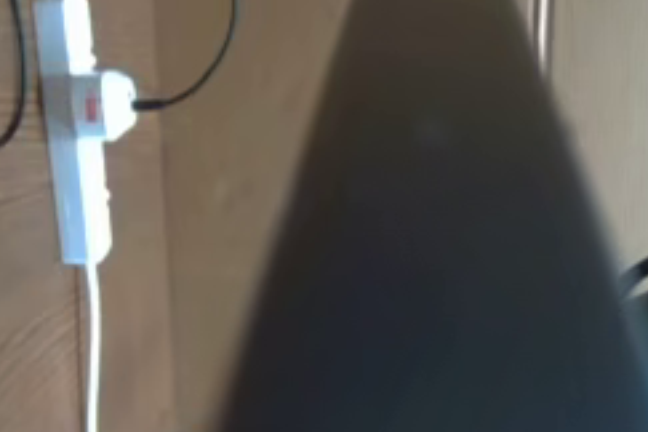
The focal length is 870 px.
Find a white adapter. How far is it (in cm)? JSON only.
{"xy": [86, 94], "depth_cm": 63.8}
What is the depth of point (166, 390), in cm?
103.5
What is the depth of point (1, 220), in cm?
57.6
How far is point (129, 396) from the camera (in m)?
0.879
